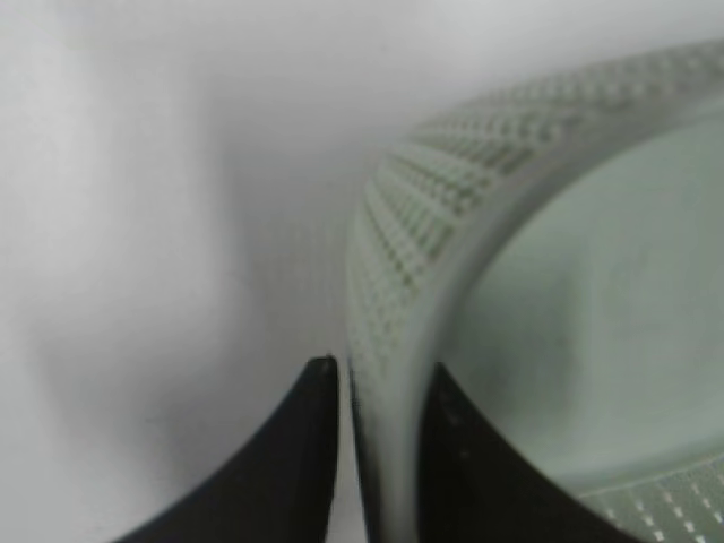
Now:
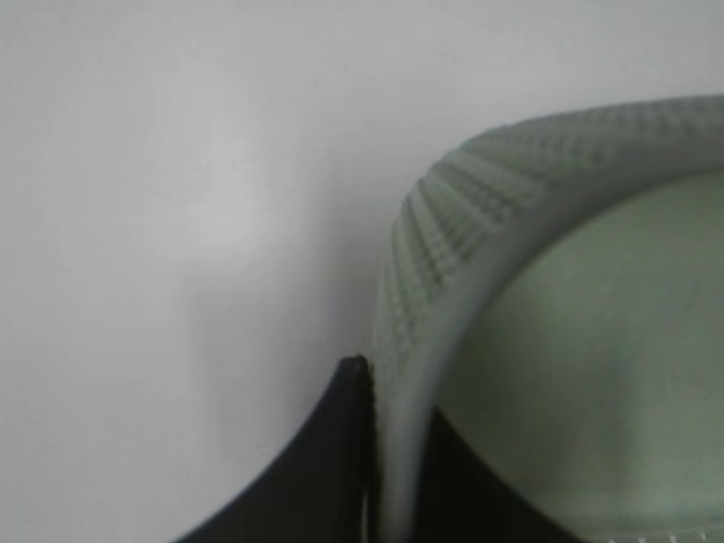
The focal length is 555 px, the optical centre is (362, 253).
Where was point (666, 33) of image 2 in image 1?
out of view
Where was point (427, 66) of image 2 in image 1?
out of view
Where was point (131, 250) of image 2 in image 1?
out of view
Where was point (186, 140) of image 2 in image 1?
out of view
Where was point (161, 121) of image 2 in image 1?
out of view
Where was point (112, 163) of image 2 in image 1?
out of view
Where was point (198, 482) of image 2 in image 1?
[40, 516]
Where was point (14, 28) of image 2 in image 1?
out of view
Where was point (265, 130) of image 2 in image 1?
out of view
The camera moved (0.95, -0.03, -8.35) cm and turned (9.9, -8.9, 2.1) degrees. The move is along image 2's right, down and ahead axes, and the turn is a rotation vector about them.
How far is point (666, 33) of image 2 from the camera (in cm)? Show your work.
Same point in image 1: out of view, so can't triangulate
Depth by eye ≈ 20.5 cm
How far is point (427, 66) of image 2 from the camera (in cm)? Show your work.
Same point in image 1: out of view, so can't triangulate
Depth by eye ≈ 19.7 cm
